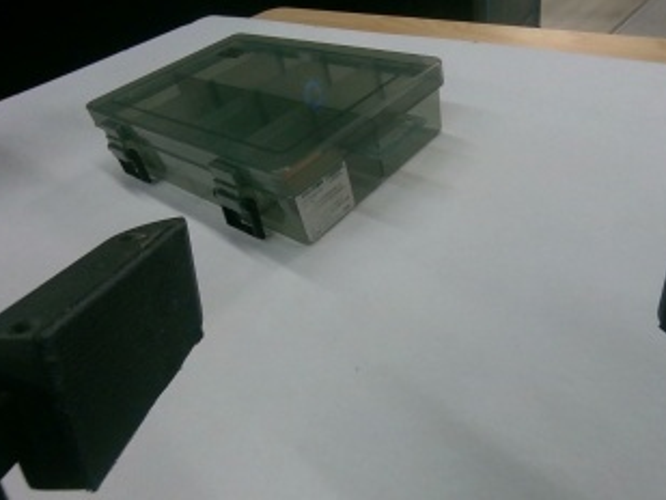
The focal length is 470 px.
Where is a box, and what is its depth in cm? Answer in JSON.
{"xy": [274, 123], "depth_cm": 25.1}
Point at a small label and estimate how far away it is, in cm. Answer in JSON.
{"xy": [324, 203], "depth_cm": 23.2}
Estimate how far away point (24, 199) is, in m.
0.317
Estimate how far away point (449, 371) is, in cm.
17.1
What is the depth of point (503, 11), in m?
1.725
